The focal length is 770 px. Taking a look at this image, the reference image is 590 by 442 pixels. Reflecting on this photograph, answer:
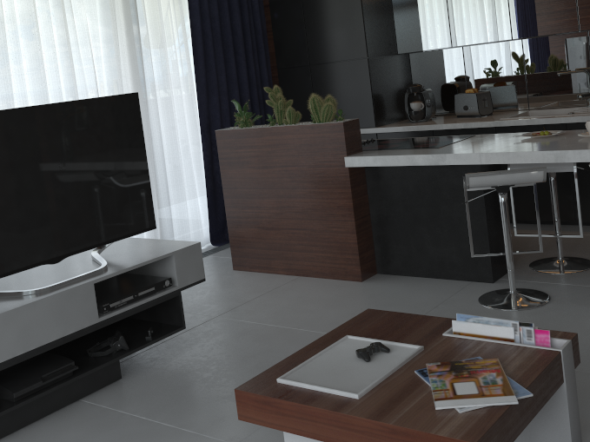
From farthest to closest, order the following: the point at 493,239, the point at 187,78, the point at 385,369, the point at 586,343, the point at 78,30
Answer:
1. the point at 187,78
2. the point at 78,30
3. the point at 493,239
4. the point at 586,343
5. the point at 385,369

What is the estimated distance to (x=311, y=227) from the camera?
481 centimetres

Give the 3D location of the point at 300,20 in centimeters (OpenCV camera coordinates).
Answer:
(5, -168, 632)

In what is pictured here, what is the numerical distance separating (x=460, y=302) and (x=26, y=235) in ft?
7.21

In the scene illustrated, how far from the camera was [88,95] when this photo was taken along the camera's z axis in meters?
5.15

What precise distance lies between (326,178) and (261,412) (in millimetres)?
2394

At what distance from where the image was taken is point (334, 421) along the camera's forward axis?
7.41 ft

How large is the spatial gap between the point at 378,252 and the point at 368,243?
0.09m

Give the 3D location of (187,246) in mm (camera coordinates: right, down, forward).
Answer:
(-535, 123, 3836)

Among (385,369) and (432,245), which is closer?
(385,369)

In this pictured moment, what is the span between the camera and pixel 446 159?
13.5 feet

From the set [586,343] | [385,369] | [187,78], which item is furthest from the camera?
[187,78]

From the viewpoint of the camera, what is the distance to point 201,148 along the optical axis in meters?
5.99

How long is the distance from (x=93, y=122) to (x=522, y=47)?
3.73m

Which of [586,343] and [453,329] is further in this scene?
[586,343]

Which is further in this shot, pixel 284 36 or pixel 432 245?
pixel 284 36

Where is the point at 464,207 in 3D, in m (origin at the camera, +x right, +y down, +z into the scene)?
(0.94, -0.08, 4.35)

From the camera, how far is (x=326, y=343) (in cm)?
278

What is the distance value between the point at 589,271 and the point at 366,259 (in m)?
1.24

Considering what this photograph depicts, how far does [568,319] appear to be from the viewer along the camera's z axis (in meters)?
3.70

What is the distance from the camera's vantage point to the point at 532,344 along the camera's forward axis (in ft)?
8.49

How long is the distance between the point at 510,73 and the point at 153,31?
111 inches

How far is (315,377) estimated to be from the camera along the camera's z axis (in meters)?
2.49
